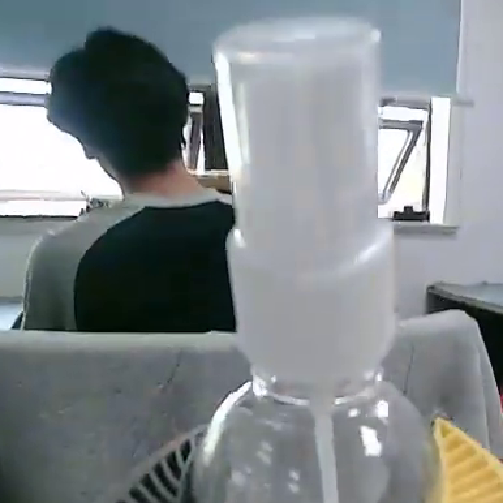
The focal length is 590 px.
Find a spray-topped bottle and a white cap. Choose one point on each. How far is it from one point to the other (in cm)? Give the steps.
Spray-topped bottle: pixel (316, 472), depth ≈ 9.3 cm
White cap: pixel (310, 246), depth ≈ 8.1 cm
Offset in the image plane ≈ 3.4 cm
Depth offset = 9.3 - 8.1 = 1.2 cm
Total distance = √(offset in the image plane² + depth offset²) = √(3.4² + 1.2²) = 3.6 cm
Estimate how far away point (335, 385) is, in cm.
9.1
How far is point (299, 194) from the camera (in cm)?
7.8
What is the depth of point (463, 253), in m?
2.991
